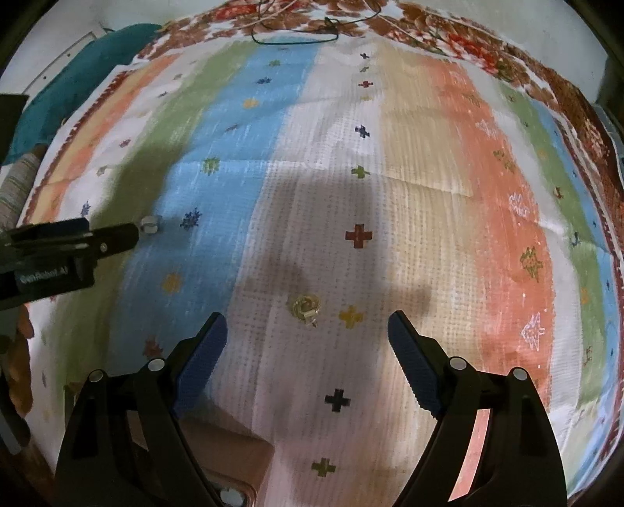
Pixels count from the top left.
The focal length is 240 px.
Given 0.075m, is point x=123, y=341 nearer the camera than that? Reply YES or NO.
NO
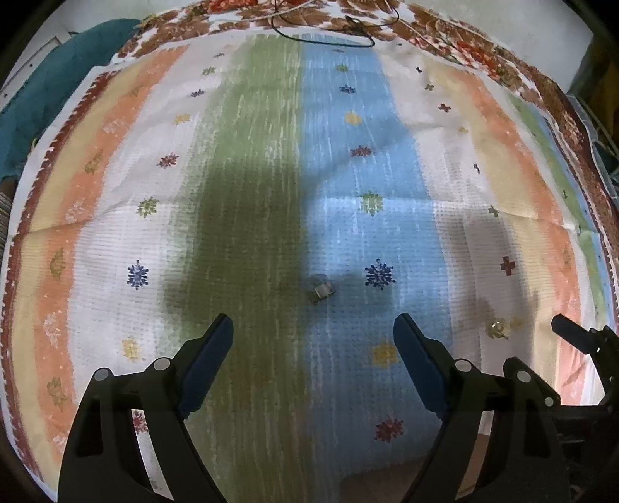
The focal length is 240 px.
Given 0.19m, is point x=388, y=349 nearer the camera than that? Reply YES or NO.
YES
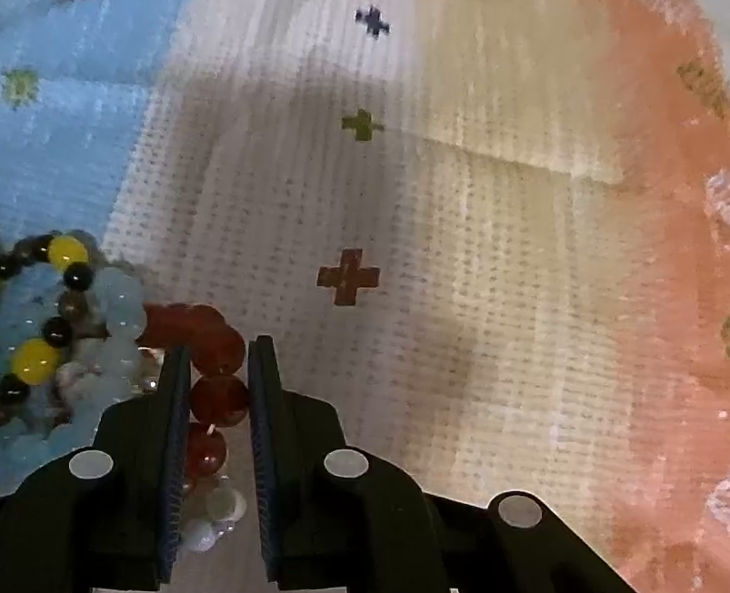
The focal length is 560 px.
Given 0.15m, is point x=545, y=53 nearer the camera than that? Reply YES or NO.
NO
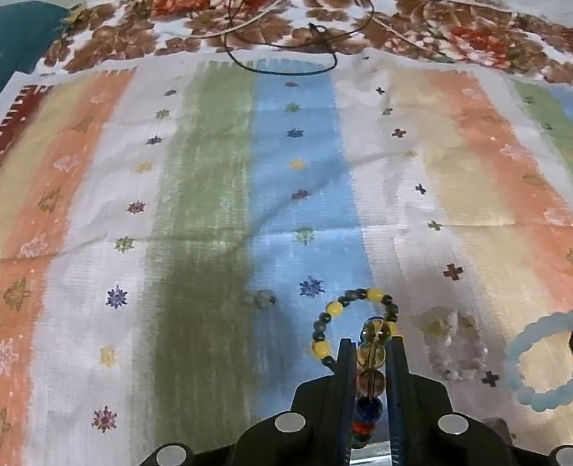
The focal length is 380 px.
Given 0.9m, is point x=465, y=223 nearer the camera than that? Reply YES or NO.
YES
